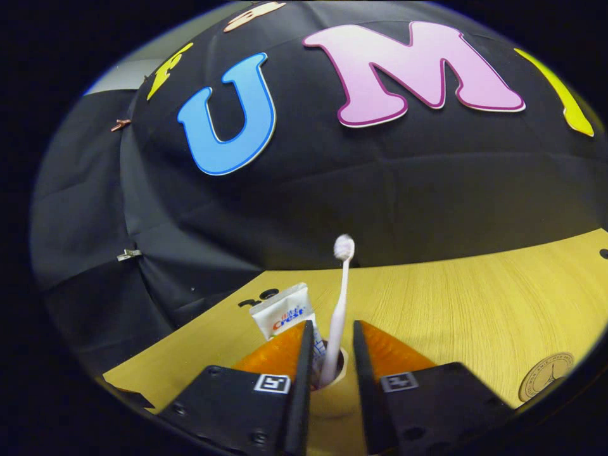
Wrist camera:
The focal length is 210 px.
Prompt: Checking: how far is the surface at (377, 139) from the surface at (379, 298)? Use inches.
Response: 12.5 inches

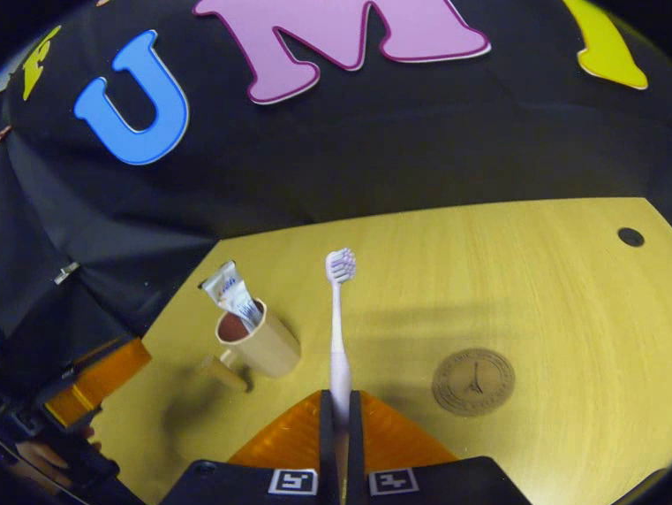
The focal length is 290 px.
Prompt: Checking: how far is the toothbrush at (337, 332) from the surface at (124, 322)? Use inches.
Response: 39.1 inches

